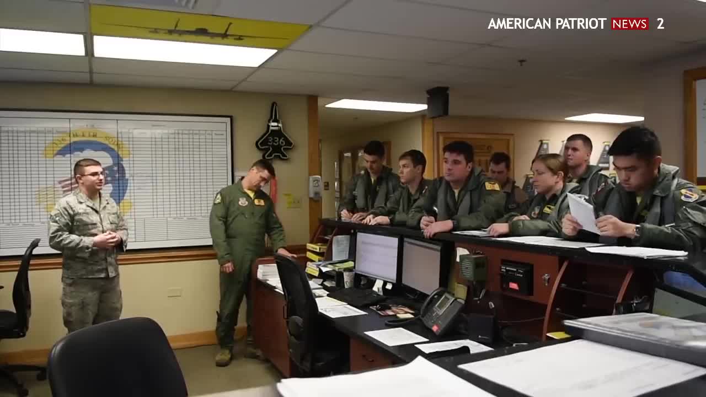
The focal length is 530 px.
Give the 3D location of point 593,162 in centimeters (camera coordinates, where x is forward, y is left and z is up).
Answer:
(850, -388, 57)

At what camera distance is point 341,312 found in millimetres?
2848

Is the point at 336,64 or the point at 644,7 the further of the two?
the point at 336,64

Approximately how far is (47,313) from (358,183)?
292 centimetres

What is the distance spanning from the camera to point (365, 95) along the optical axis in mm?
5441

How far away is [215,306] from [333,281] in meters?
1.71

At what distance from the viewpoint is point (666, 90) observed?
403 cm

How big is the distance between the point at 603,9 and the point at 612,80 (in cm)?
229

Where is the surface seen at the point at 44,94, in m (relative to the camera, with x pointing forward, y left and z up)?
(4.46, 2.60, 0.88)

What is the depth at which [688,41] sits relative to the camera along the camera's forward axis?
11.4 ft

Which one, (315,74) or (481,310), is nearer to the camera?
(481,310)

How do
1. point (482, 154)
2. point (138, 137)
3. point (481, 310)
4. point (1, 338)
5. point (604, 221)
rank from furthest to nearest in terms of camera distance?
point (482, 154) → point (138, 137) → point (1, 338) → point (481, 310) → point (604, 221)

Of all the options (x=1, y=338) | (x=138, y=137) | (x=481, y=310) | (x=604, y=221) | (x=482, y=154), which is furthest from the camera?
(x=482, y=154)

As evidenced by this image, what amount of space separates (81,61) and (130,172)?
4.15ft

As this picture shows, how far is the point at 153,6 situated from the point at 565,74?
339 centimetres

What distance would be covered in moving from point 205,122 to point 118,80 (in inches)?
32.4

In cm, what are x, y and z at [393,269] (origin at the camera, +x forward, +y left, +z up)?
(317, -24, -43)

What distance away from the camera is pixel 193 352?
15.4 ft

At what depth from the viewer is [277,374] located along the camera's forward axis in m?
4.09

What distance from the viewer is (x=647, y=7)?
277 cm

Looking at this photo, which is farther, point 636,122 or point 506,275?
point 636,122

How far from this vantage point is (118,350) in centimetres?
156

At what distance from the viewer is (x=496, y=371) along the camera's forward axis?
85 centimetres
